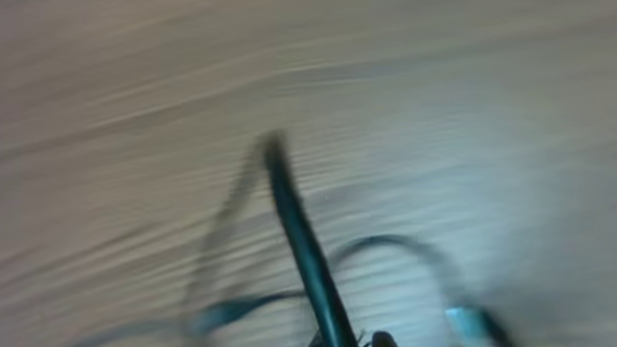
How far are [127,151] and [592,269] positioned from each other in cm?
36.3

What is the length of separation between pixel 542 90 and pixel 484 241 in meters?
0.11

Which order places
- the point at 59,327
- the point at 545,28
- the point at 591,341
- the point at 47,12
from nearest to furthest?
1. the point at 591,341
2. the point at 545,28
3. the point at 59,327
4. the point at 47,12

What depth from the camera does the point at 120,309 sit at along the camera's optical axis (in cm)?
38.3

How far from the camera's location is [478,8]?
35.0cm

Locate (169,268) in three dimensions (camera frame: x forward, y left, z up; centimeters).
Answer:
(37.8, 10.5, -7.2)

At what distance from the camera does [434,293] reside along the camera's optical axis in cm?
31.1

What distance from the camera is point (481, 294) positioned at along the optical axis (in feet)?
0.99

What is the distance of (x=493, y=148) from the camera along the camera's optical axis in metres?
0.32

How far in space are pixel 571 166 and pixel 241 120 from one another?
0.811 ft

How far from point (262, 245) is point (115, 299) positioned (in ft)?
0.41

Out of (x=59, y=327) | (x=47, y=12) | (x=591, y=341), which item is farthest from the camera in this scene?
(x=47, y=12)

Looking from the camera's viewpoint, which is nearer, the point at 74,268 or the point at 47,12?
the point at 74,268

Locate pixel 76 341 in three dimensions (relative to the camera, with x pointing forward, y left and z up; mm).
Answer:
(388, 177, -130)

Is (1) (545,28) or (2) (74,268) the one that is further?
(2) (74,268)

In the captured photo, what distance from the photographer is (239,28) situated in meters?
0.41

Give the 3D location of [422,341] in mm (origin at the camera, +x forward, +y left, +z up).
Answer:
(306, -75, -111)

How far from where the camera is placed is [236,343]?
0.35 m

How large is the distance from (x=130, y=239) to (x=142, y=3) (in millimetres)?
213

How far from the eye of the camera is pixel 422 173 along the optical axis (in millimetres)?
333

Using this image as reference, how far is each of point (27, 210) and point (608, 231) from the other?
1.489 feet

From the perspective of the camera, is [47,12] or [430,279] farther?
[47,12]

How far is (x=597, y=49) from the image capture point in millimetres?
314
